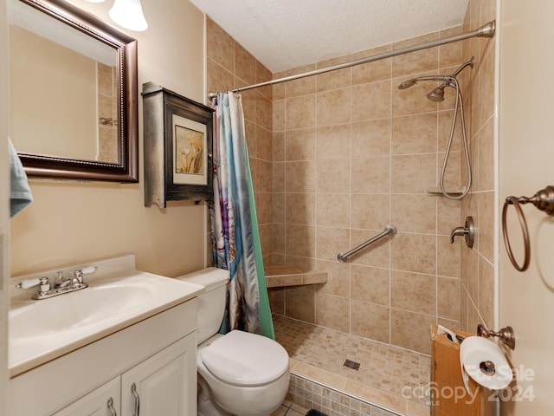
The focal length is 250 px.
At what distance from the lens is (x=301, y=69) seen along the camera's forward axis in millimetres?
2273

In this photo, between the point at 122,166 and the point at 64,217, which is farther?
the point at 122,166

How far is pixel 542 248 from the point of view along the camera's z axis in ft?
1.90

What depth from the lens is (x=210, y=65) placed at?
1677 millimetres

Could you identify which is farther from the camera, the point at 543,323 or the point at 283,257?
the point at 283,257

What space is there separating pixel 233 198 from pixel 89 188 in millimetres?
728

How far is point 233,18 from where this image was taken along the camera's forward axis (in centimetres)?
168

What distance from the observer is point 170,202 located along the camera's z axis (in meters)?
1.42

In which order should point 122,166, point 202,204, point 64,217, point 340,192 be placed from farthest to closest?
point 340,192, point 202,204, point 122,166, point 64,217

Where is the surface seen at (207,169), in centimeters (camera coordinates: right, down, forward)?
(-44, -24, 155)

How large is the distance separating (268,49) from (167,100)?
1.16 m

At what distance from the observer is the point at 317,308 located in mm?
2209

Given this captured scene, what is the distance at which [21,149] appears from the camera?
869 mm

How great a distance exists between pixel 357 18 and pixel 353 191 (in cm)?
120

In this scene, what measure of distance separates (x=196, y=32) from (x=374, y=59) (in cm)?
112

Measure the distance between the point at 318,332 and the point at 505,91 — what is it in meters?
1.98

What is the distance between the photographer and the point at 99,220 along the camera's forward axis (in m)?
1.10

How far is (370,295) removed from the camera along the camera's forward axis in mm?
1994

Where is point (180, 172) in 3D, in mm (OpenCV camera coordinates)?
(-540, -196, 1379)

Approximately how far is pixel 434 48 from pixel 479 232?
54.4 inches

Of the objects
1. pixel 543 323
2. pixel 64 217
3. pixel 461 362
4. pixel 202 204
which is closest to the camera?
pixel 543 323

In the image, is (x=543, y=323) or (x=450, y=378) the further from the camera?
(x=450, y=378)

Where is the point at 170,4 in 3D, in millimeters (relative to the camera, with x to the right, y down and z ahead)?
(-603, -1155, 1401)
